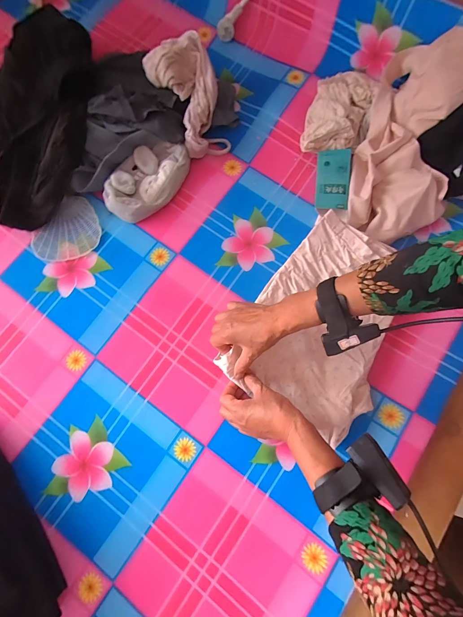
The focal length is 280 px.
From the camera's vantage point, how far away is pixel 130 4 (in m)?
0.644

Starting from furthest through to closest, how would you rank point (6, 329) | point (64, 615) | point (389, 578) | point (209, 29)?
point (209, 29) > point (6, 329) > point (64, 615) > point (389, 578)

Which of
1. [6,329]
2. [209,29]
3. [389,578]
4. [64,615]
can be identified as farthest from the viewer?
[209,29]

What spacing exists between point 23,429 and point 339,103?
0.832m

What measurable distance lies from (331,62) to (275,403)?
715mm

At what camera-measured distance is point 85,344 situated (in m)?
0.508

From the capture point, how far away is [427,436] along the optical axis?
0.441 meters

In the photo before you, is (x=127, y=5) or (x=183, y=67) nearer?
(x=183, y=67)

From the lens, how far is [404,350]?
48.6 cm

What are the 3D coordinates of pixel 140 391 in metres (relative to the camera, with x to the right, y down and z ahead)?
(-0.157, 0.144, 0.488)

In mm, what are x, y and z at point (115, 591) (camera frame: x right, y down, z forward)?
(-176, 428, 427)

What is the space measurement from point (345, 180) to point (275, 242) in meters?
0.170

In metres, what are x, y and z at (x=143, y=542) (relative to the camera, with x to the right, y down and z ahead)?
(-0.137, 0.365, 0.439)

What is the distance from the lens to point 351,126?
533 mm

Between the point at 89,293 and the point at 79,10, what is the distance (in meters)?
0.721

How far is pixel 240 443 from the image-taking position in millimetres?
462

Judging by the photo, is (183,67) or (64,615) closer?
(64,615)

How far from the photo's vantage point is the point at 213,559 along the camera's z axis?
0.428 meters

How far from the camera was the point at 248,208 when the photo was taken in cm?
56.3

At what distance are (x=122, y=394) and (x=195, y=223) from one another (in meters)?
0.345

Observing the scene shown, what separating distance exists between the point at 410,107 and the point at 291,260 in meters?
0.346

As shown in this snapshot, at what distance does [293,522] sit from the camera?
0.435 meters
